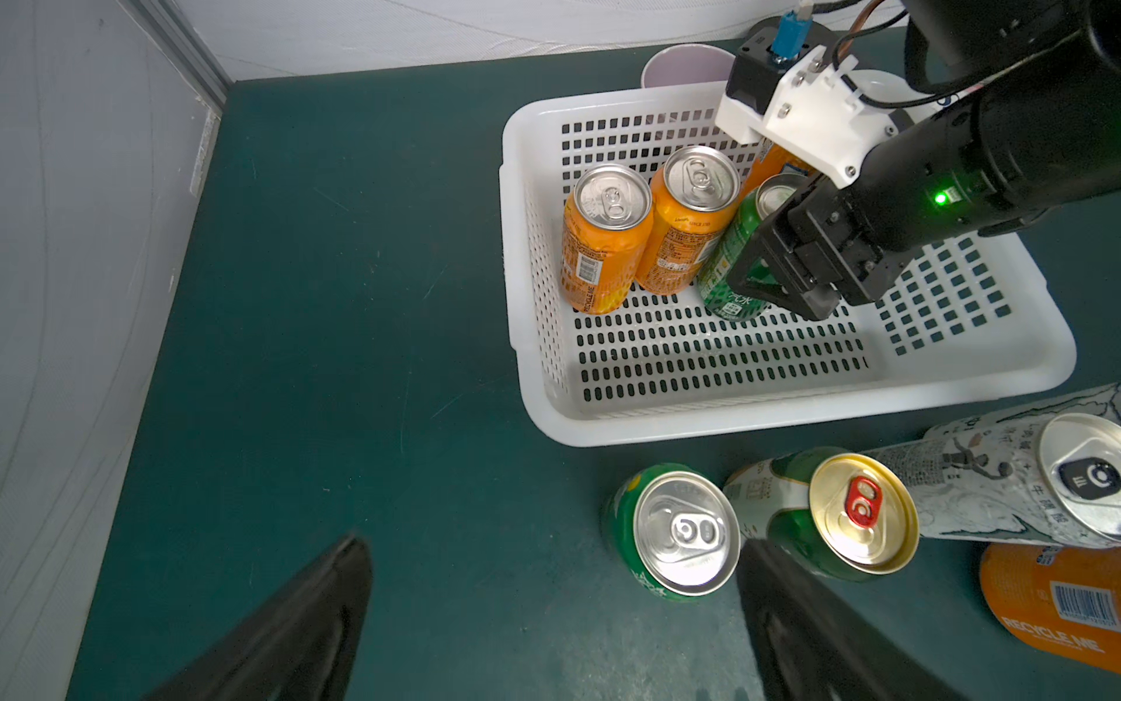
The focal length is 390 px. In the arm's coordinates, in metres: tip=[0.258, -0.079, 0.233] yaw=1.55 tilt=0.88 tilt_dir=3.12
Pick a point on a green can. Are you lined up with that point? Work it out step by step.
Green can: at (671, 531)
Spot straight below the gripper: (556, 534)
Offset right in the image ~ 0.059 m
Offset up in the image ~ 0.003 m
Image right, in the arm's axes = (cos(yaw), sin(yaw)) = (cos(1.55), sin(1.55)) = (0.021, 1.000)
Image up, in the arm's axes = (-sin(yaw), cos(yaw)) = (-1.000, 0.021)
Move = offset right * image right + offset up * image up = 0.059 * (0.021, 1.000) + 0.003 * (-1.000, 0.021) = (-0.002, 0.059) m
New position = tip + move = (0.258, -0.079) + (-0.002, 0.059) = (0.256, -0.020) m
Length of the move = sqrt((-0.002)**2 + 0.059**2) = 0.059 m
Lined up (within 0.02 m)? 0.059 >= 0.02, so no
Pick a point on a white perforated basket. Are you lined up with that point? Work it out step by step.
White perforated basket: at (651, 371)
Spot straight below the gripper: (556, 534)
Offset right in the image ~ 0.085 m
Offset up in the image ~ 0.122 m
Image right, in the arm's axes = (cos(yaw), sin(yaw)) = (cos(1.55), sin(1.55)) = (0.021, 1.000)
Image up, in the arm's axes = (-sin(yaw), cos(yaw)) = (-1.000, 0.021)
Move = offset right * image right + offset up * image up = 0.085 * (0.021, 1.000) + 0.122 * (-1.000, 0.021) = (-0.120, 0.088) m
New position = tip + move = (0.258, -0.079) + (-0.120, 0.088) = (0.138, 0.009) m
Length of the move = sqrt((-0.120)**2 + 0.088**2) = 0.149 m
Lined up (within 0.02 m)? 0.149 >= 0.02, so no
